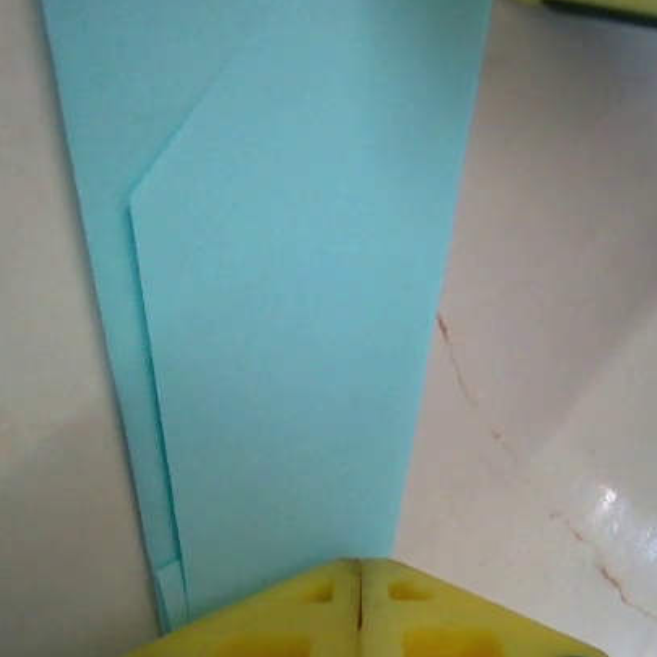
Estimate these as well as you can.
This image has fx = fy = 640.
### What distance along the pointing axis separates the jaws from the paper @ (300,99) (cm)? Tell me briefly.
The along-axis distance from the fingertips to the paper @ (300,99) works out to 2.3 centimeters.

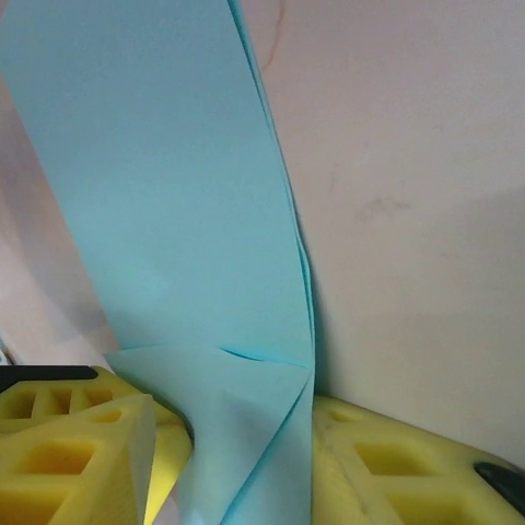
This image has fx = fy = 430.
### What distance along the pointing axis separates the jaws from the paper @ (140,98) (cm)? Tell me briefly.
The along-axis distance from the fingertips to the paper @ (140,98) works out to 4.2 centimeters.

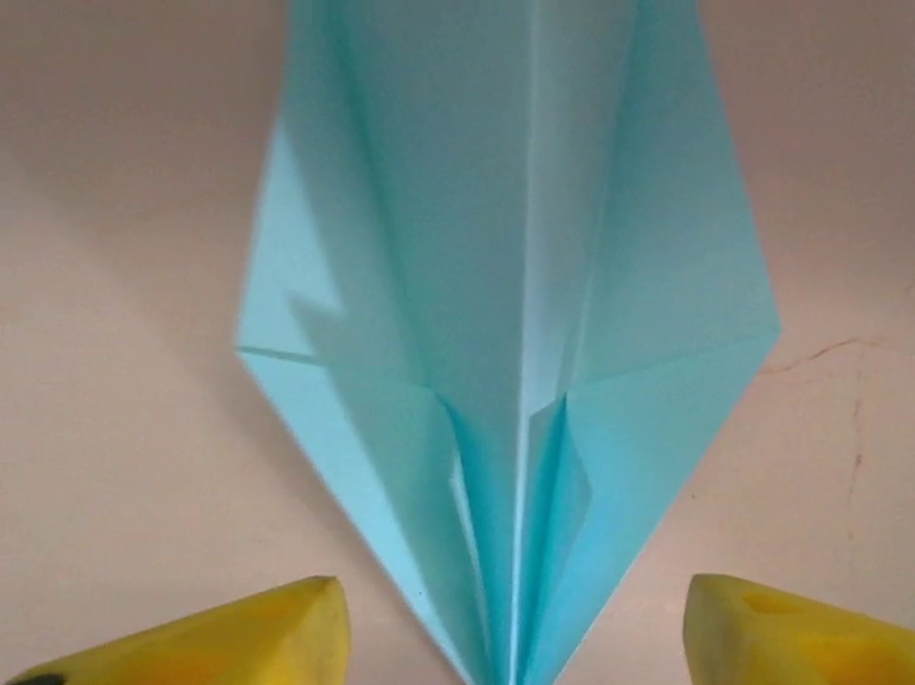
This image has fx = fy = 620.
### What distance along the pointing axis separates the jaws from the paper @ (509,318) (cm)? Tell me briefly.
The along-axis distance from the fingertips to the paper @ (509,318) works out to 7.2 centimeters.

